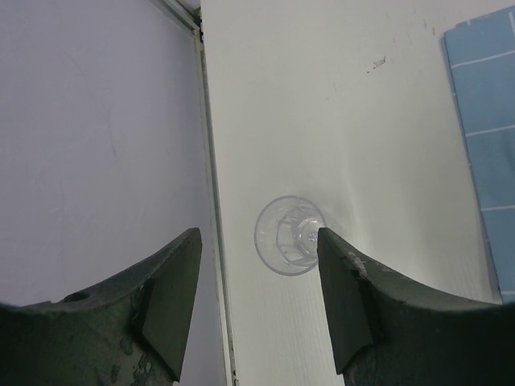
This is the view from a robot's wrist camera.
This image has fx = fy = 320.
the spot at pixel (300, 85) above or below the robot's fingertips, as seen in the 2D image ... above
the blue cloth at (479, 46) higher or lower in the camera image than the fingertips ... higher
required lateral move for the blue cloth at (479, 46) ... right
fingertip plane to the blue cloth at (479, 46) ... 10.5in
